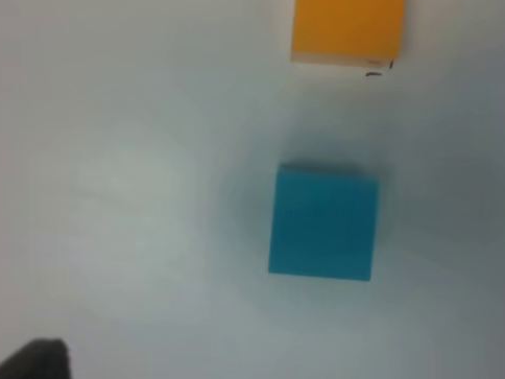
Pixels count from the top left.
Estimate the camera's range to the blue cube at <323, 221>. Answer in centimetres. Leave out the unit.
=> 24.0
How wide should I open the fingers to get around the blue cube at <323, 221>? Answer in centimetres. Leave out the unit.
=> 4.0
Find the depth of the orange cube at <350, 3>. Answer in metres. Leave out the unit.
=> 0.228
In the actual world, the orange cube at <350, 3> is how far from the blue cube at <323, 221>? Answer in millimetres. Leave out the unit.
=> 80
